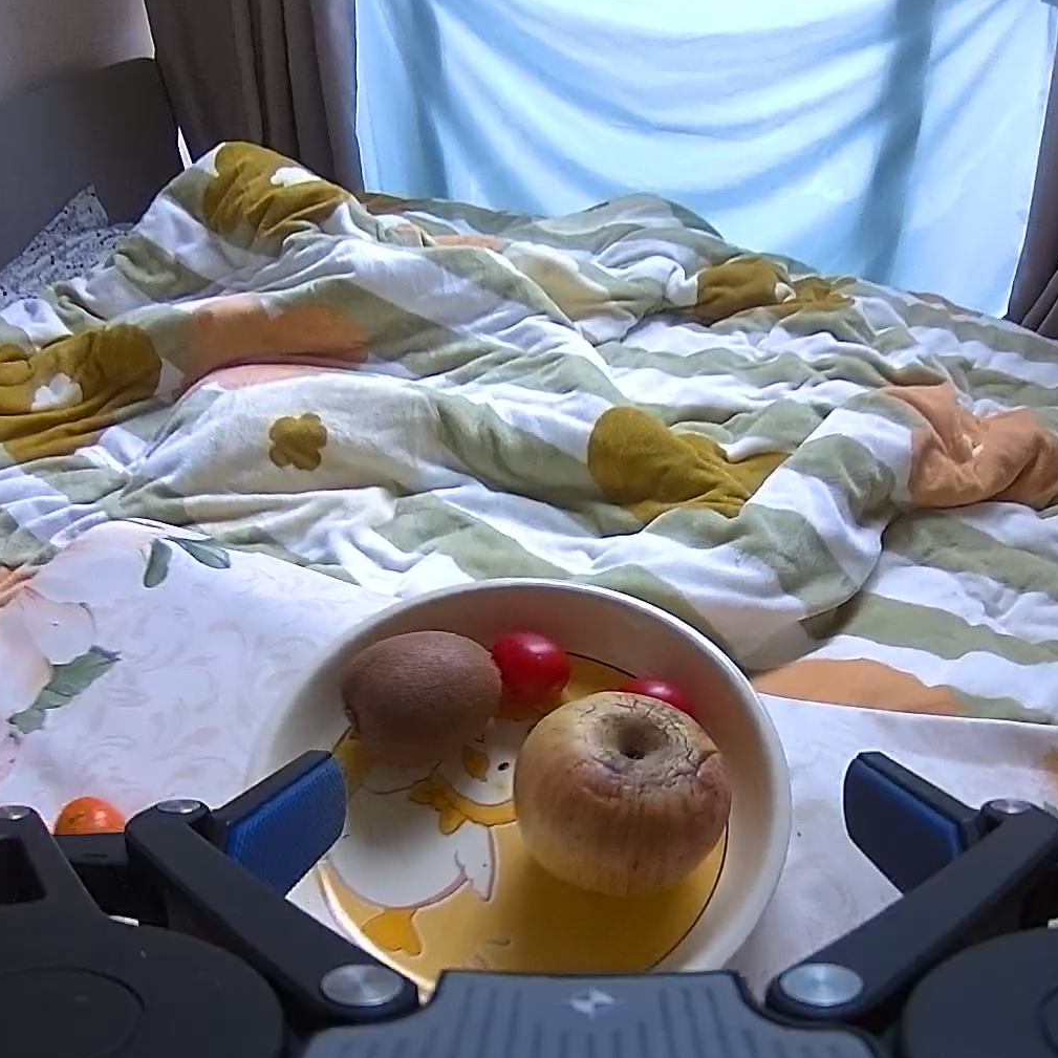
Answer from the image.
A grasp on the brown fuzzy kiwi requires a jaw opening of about 6.0 centimeters.
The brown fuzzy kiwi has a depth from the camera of 28.5 centimeters.
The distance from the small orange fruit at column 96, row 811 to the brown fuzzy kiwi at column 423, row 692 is 14.6 centimeters.
